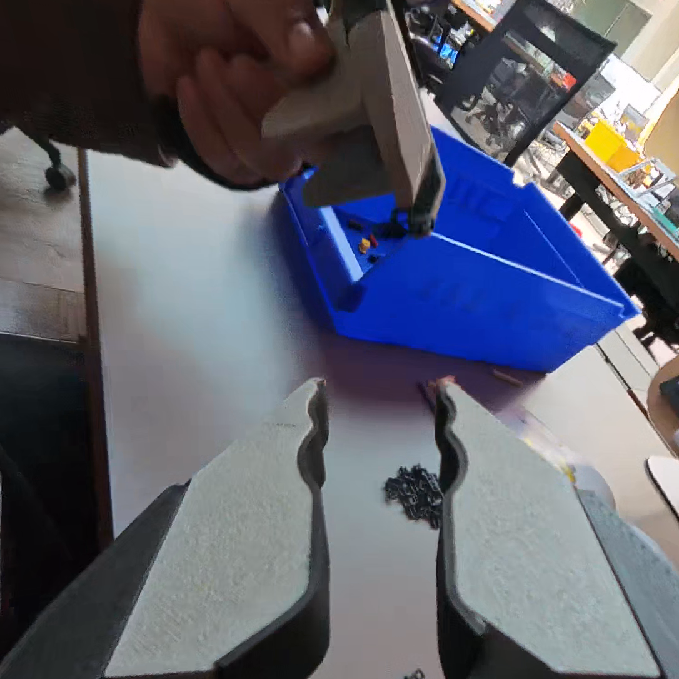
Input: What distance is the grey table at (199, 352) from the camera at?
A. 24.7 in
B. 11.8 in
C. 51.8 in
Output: B. 11.8 in
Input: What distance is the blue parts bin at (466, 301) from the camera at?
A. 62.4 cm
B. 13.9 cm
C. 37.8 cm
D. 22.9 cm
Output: C. 37.8 cm
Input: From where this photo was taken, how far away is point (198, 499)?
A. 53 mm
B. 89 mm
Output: B. 89 mm
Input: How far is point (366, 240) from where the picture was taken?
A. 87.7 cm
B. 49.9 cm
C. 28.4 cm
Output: B. 49.9 cm
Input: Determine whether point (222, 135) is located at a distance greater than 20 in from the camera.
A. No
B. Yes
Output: A. No
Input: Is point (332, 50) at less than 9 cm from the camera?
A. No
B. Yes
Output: A. No
